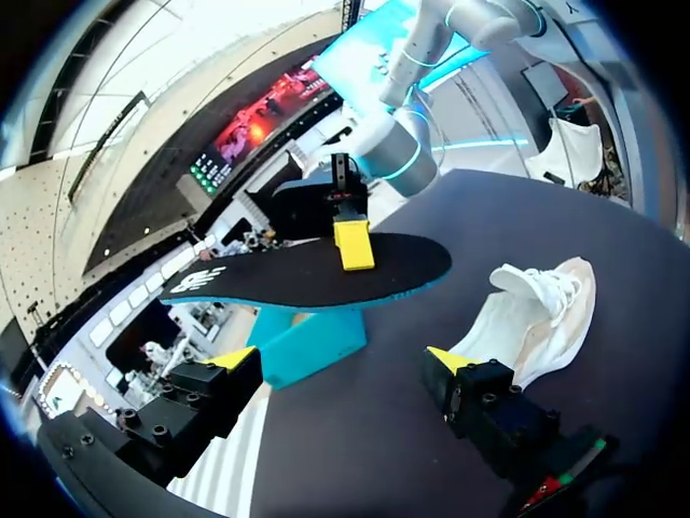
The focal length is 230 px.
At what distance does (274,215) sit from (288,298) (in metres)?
0.139

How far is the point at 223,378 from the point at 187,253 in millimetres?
7982

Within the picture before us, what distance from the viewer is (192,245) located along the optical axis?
657.2cm

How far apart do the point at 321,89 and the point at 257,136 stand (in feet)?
8.056

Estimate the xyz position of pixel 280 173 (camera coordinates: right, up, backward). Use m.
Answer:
(-2.125, 3.135, -7.211)

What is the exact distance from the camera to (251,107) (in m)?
5.292

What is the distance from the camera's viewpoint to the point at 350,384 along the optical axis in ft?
1.366

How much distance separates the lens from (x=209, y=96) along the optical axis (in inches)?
147.22

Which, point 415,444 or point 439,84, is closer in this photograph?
point 415,444

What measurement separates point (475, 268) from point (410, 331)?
0.635 ft

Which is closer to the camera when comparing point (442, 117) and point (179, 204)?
point (442, 117)

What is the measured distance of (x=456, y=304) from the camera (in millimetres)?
395

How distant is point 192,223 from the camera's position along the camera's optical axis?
21.952 feet

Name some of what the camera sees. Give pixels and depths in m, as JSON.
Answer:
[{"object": "insole", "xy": [313, 271], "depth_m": 0.161}]

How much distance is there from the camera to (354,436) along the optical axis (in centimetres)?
30.7

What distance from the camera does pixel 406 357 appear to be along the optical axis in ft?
1.254

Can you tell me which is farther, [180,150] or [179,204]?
[179,204]

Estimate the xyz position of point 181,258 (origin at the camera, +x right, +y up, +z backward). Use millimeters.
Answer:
(-5111, 192, -5946)
